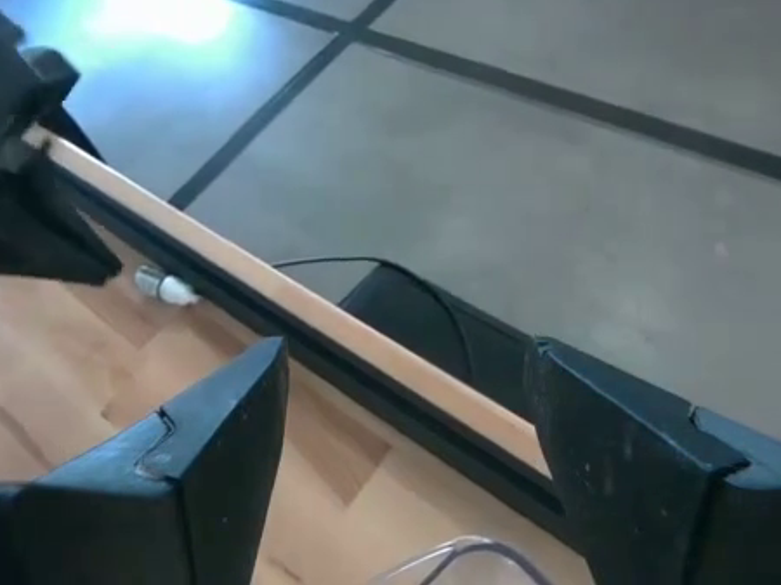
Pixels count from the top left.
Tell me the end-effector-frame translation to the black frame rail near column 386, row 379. right: 0.001 m, down: 0.111 m, forward: 0.179 m
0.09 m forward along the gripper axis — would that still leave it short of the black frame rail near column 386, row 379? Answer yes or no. yes
